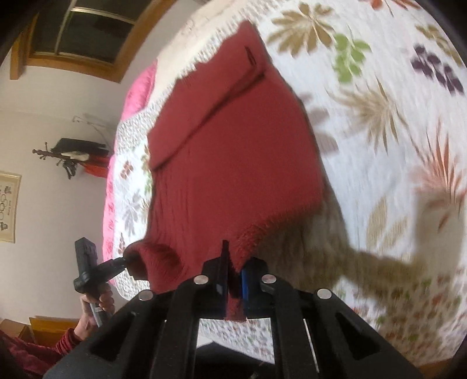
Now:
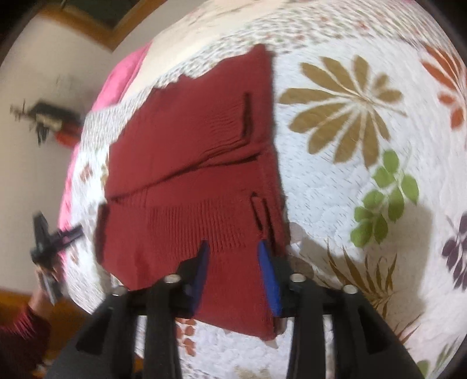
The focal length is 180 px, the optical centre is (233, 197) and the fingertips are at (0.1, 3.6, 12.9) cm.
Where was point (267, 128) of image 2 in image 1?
[264, 57]
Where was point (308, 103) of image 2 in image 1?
[283, 36]
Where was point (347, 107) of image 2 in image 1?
[303, 27]
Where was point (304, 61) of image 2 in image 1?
[272, 18]
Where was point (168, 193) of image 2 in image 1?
[210, 132]
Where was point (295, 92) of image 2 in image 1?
[274, 34]
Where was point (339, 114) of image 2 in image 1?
[300, 32]
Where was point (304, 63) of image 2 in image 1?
[273, 19]
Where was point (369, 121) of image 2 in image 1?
[318, 27]
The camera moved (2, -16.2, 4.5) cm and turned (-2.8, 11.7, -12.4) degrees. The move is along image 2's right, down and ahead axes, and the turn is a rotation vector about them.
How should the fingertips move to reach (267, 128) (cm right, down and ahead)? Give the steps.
Match in image 1: (264, 57)
Lens distortion: too large to triangulate
Depth by eye ≈ 19.2 cm
Right of the camera ≈ 3.8 cm
Down from the camera ≈ -7.8 cm
Offset = (right, down, depth) − fingertips = (3.8, -7.8, 19.2) − (0.1, 3.6, 12.9) = (3.7, -11.4, 6.3) cm
If I closed now, would that point be between the fingertips? no
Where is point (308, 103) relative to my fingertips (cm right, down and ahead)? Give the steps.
Match in image 1: (283, 36)
Lens distortion: too large to triangulate
Depth by eye ≈ 16.4 cm
Right of the camera ≈ 8.2 cm
Down from the camera ≈ -10.2 cm
Offset = (right, down, depth) − fingertips = (8.2, -10.2, 16.4) − (0.1, 3.6, 12.9) = (8.1, -13.8, 3.5) cm
If I closed now, would that point be between the fingertips? no
